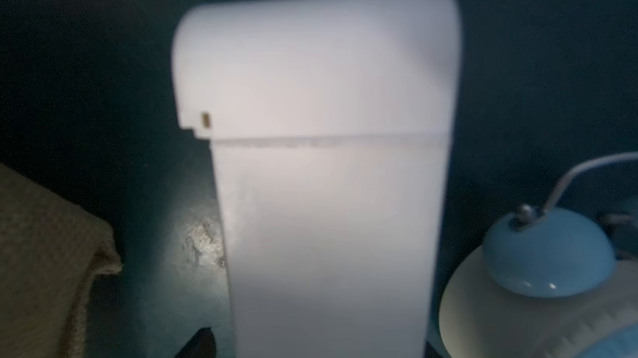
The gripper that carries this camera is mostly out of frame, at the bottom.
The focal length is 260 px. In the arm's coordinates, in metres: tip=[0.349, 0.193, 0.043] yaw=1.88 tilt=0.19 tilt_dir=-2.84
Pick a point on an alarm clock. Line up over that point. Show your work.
Alarm clock: at (556, 312)
Going straight down, the gripper lands at: (298, 291)
Offset right in the image: about 0.085 m
Offset up in the image: about 0.020 m, after correcting for the viewing angle (in raw pixels, the point is below the landing spot)
Image right, in the arm's axes = (cos(yaw), sin(yaw)) = (cos(1.88), sin(1.88)) = (-0.304, 0.953)
Image up, in the arm's axes = (-sin(yaw), cos(yaw)) = (-0.953, -0.304)
Move = offset right * image right + offset up * image up = 0.085 * (-0.304, 0.953) + 0.020 * (-0.953, -0.304) = (-0.045, 0.075) m
Target = tip + move = (0.349, 0.193) + (-0.045, 0.075) = (0.304, 0.268) m
Distance to move = sqrt((-0.045)^2 + 0.075^2) = 0.087 m
Lined up before the move (within 0.02 m)? 0.087 >= 0.02, so no
